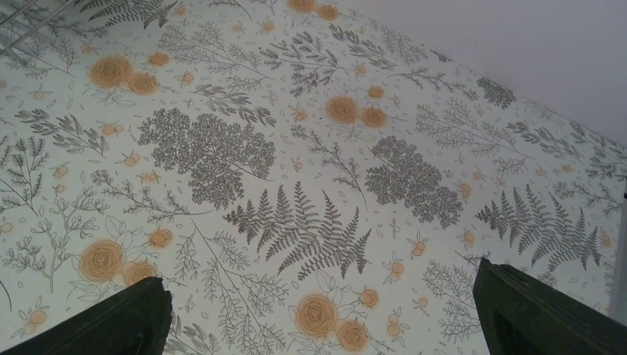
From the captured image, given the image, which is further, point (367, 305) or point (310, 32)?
point (310, 32)

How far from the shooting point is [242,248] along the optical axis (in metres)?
0.326

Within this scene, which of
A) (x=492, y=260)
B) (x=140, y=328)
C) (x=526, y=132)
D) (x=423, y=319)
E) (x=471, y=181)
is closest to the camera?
(x=140, y=328)

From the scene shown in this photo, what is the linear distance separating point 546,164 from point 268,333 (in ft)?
1.309

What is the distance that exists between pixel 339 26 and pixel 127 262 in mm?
392

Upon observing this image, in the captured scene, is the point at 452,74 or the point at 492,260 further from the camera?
the point at 452,74

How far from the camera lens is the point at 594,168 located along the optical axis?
41.7 centimetres

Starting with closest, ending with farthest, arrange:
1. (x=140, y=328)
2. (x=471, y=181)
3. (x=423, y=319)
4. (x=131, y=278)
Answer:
(x=140, y=328) → (x=131, y=278) → (x=423, y=319) → (x=471, y=181)

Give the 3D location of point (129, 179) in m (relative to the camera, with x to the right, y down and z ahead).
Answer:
(-0.196, -0.001, 0.334)

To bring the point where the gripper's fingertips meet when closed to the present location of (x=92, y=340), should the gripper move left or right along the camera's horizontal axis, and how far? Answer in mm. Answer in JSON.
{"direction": "left", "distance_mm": 47}

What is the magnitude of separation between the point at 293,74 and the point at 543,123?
0.347 meters

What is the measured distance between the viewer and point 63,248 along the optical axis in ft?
0.997

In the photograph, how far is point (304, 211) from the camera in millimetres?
348

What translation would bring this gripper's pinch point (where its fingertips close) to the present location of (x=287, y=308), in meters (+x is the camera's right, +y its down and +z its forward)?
(-0.028, 0.092, 0.217)

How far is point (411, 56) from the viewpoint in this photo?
44.2 cm

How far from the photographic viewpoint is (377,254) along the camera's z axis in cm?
34.2

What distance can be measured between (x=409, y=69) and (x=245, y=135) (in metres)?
0.242

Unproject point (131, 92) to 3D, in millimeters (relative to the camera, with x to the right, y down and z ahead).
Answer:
(-214, -102, 368)

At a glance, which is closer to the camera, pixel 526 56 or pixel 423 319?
pixel 423 319

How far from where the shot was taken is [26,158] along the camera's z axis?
0.328 metres

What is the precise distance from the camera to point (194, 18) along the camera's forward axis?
41.6cm

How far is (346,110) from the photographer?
1.306ft

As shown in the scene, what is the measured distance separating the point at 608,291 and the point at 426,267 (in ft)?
0.717

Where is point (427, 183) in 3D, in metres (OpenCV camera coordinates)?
(0.135, 0.004, 0.378)

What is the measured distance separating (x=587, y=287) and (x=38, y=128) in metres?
0.637

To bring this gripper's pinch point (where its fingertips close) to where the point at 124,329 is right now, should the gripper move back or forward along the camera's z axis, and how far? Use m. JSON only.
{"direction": "back", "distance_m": 0.022}

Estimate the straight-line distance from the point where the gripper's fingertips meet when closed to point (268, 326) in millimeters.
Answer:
239
